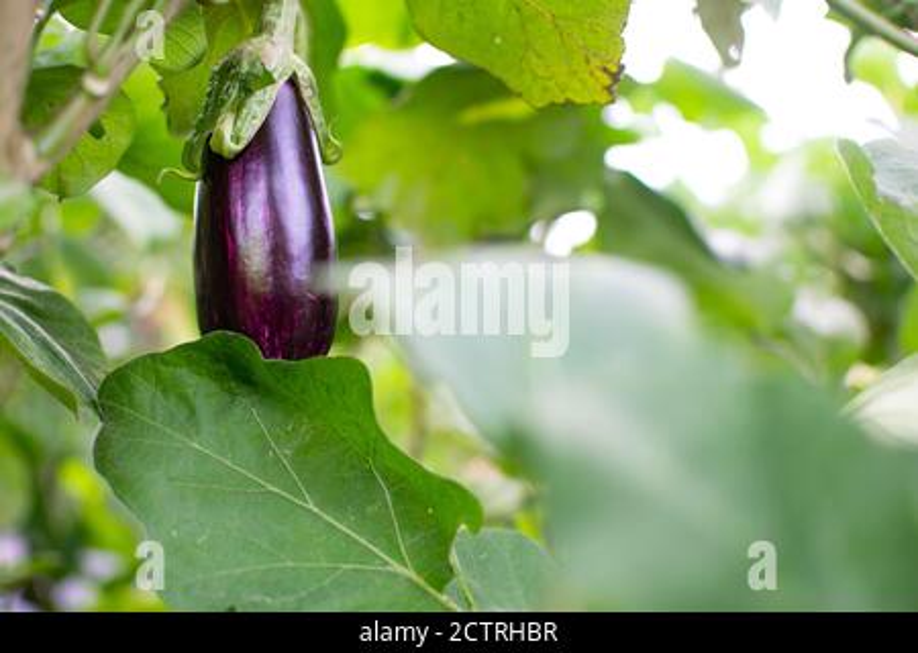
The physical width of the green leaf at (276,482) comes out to 13.9 cm.
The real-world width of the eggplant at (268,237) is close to 7.0 cm.
